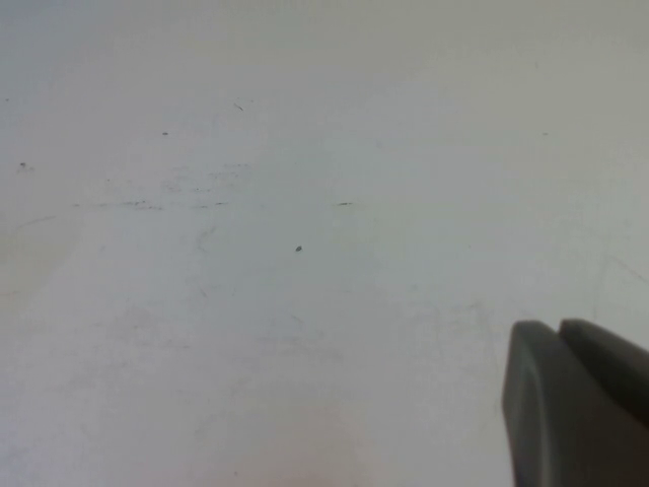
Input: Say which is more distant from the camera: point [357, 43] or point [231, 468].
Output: point [357, 43]
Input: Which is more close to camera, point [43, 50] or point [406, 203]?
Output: point [406, 203]
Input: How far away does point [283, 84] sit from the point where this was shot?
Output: about 583 millimetres
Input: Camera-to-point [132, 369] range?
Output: about 338 millimetres
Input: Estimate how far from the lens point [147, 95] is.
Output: about 600 millimetres
